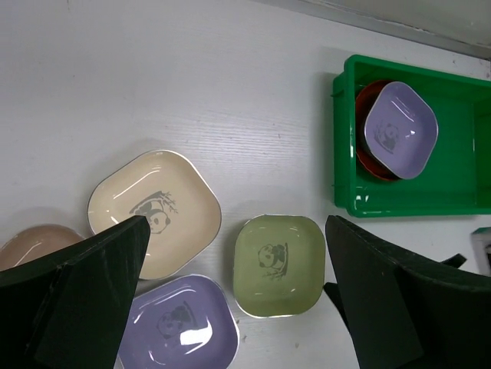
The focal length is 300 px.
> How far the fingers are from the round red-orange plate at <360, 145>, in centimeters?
approx. 37.6 cm
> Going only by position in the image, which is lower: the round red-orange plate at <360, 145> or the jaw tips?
the jaw tips
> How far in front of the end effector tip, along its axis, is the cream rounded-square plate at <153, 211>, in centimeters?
approx. 14.8 cm
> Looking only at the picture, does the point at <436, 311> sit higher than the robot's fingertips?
no
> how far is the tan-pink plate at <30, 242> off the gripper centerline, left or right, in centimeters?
24.3 cm left
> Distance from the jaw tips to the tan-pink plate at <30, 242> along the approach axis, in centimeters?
approx. 8.6 cm
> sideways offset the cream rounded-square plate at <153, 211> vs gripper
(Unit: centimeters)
11.9 cm left
